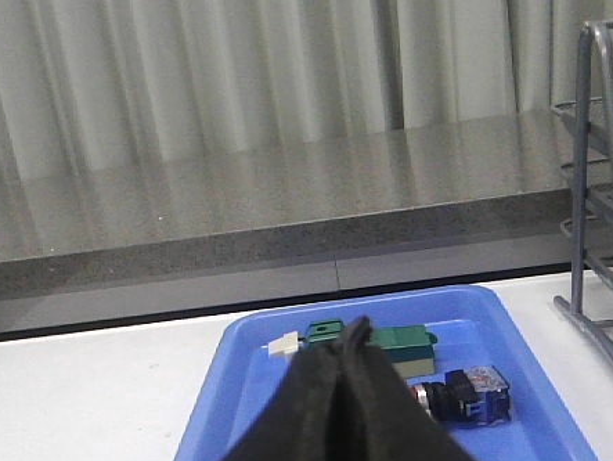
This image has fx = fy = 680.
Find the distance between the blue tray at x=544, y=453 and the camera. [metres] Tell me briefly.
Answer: Approximately 0.426 meters.
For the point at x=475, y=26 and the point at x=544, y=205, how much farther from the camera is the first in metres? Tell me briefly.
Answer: The gap is 0.515 meters.
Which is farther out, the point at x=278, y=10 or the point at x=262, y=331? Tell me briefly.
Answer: I'd go with the point at x=278, y=10.
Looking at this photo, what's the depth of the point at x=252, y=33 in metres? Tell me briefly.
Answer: Maybe 1.295 meters.
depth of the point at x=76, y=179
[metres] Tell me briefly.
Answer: I'd say 1.316 meters.
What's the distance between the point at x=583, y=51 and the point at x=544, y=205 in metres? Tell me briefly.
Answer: roughly 0.264 meters
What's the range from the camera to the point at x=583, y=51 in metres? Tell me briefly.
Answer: The point at x=583, y=51 sits about 0.477 meters away.
